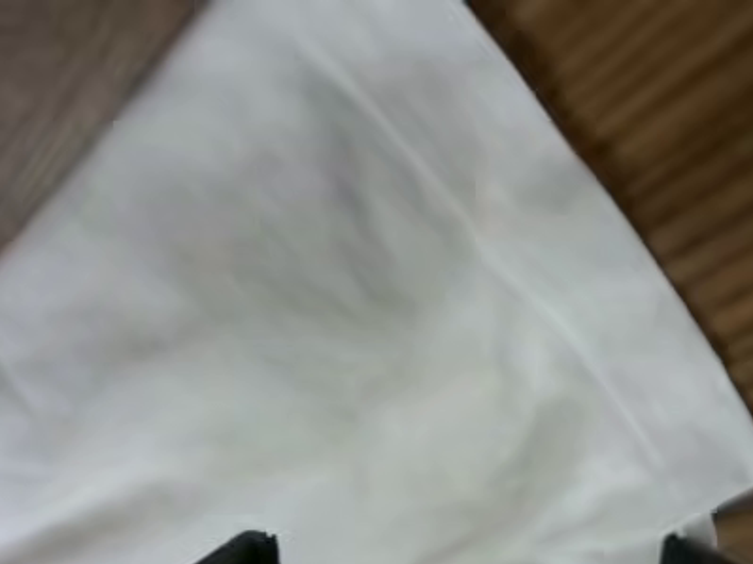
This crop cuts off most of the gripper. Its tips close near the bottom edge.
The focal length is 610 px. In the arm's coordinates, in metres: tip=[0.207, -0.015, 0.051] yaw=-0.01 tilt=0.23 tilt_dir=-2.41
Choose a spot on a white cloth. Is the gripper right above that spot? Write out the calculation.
White cloth: at (327, 332)
Going straight down, the gripper lands at: (516, 338)
Offset right in the picture ≈ -0.048 m
Offset up in the picture ≈ -0.003 m
Picture right, in the arm's axes = (cos(yaw), sin(yaw)) = (cos(-0.01), sin(-0.01)) = (1.000, -0.010)
Picture up, in the arm's axes = (-sin(yaw), cos(yaw)) = (0.010, 1.000)
Move = offset right · picture right + offset up · picture up = -0.048 · (1.000, -0.010) + (-0.003) · (0.010, 1.000) = (-0.048, -0.003) m
Goal = tip + move = (0.207, -0.015) + (-0.048, -0.003) = (0.159, -0.018) m
Length of the move = √((-0.048)² + (-0.003)²) = 0.048 m
Lined up (within 0.02 m)? 0.048 ≥ 0.02, so no
